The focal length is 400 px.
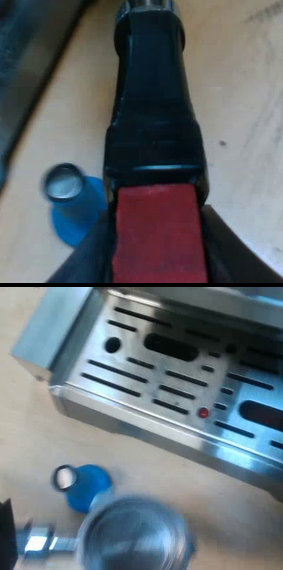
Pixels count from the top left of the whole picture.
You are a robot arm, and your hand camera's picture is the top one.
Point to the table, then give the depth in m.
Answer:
(269,114), 0.302 m

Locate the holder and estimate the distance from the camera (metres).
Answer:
(155, 114), 0.111 metres

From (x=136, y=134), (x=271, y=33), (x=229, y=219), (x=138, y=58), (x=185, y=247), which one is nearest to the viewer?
(x=185, y=247)

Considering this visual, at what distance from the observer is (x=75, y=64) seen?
0.337 metres

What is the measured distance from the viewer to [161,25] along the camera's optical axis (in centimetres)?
13.9

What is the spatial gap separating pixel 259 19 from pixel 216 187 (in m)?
0.156

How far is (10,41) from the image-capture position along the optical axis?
0.281 m

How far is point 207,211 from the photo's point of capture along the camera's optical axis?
4.31 inches

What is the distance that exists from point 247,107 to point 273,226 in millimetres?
93

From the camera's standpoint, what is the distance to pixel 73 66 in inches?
13.26

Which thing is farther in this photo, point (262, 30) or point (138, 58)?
point (262, 30)

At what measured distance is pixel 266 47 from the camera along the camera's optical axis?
0.328m

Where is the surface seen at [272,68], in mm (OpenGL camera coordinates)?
(104, 58, -319)

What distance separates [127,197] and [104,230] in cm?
1.1

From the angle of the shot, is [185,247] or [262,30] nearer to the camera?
[185,247]

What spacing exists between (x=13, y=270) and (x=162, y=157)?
0.209 meters

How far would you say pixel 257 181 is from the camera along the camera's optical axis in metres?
0.280

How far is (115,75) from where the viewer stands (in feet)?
1.081

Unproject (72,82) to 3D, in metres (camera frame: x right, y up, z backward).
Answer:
(-0.057, 0.049, -0.330)
